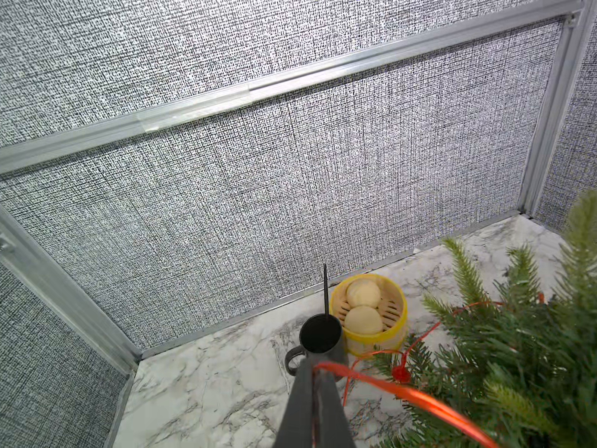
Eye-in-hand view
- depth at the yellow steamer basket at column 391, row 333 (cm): 45.6
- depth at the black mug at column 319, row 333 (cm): 48.4
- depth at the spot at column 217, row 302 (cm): 66.4
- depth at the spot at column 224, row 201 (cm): 55.5
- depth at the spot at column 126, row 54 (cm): 41.3
